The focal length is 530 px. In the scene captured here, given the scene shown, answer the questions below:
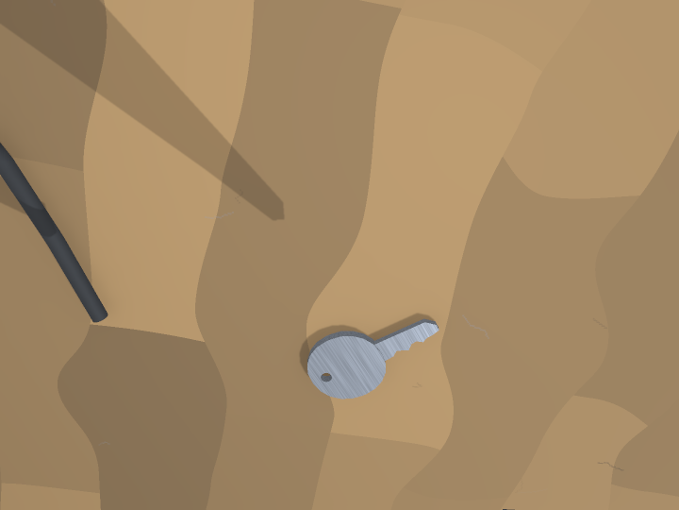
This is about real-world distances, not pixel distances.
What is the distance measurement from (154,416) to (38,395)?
43 millimetres

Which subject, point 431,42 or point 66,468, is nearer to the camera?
point 431,42

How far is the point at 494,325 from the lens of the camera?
0.605ft

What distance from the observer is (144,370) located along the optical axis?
0.630ft

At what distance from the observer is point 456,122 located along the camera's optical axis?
6.02 inches

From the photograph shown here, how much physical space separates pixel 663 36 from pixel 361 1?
82mm

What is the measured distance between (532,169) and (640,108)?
0.033m

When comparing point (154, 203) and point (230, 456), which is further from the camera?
point (230, 456)

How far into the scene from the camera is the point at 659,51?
14.5 cm

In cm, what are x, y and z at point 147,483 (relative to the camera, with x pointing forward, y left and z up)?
(21.8, 7.9, -9.3)

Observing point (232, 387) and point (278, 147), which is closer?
point (278, 147)

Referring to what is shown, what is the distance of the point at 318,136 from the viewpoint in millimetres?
154

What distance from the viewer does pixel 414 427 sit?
0.674 feet

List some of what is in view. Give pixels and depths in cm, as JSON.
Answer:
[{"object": "key", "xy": [359, 358], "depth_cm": 18.6}]

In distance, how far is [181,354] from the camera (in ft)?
0.620

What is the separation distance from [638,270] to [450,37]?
0.099m

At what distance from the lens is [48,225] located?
16.2cm

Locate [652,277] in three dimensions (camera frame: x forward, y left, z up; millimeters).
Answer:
(176, -104, -7)
